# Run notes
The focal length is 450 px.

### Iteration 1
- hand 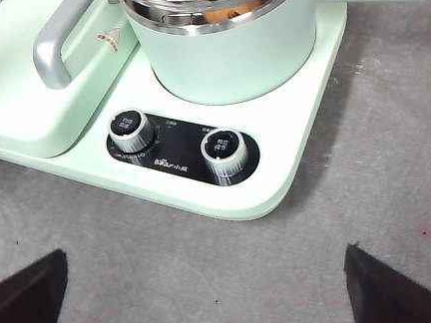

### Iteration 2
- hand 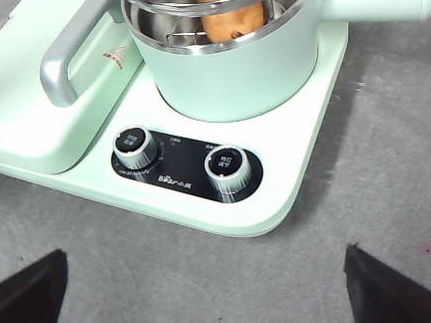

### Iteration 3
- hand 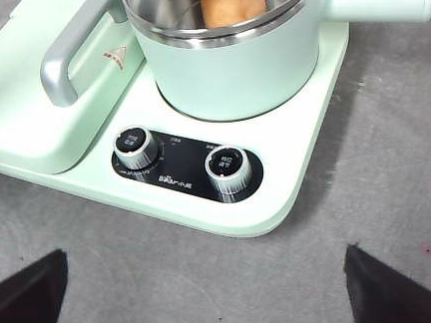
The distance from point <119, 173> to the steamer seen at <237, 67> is 13.2 cm.
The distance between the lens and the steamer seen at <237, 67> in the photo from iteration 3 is 32.8 cm.
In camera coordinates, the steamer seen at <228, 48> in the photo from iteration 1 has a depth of 32.2 cm.
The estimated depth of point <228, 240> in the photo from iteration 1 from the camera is 36.9 cm.
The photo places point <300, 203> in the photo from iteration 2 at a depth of 38.5 cm.
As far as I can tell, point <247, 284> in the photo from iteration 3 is 35.5 cm from the camera.
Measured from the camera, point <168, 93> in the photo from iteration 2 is 38.3 cm away.
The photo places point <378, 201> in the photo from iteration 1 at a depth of 36.1 cm.
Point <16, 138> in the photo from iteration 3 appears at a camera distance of 38.0 cm.
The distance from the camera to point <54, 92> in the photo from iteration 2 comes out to 37.5 cm.
